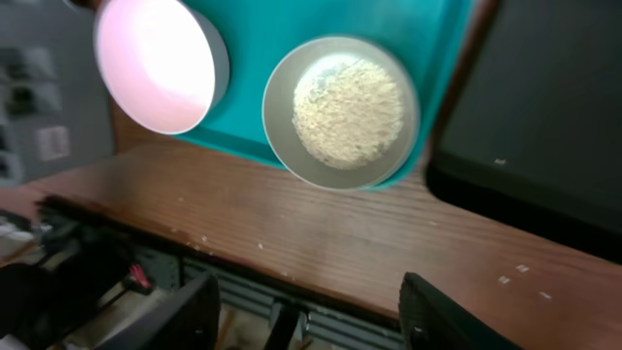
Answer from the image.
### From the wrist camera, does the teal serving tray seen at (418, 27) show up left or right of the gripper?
Right.

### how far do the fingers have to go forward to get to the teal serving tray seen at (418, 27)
Approximately 0.195 metres.

